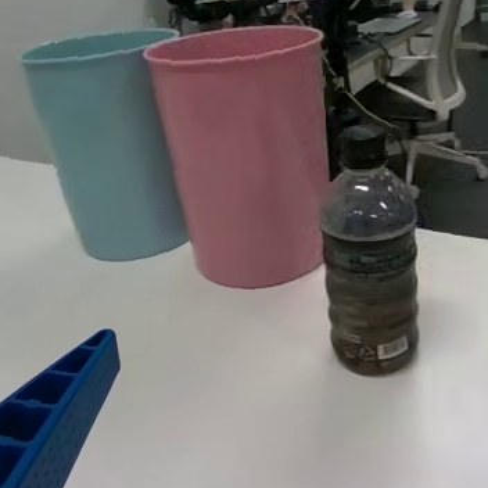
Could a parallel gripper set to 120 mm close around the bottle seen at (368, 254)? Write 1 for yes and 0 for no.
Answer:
1
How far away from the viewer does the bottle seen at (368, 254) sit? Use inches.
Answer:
The bottle seen at (368, 254) sits about 14 in away.
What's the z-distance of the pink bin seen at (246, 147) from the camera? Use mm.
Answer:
About 460 mm from the camera.
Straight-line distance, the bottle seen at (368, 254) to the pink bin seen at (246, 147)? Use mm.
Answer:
Around 157 mm, point to point.
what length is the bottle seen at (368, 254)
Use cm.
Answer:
My estimate is 19 cm.
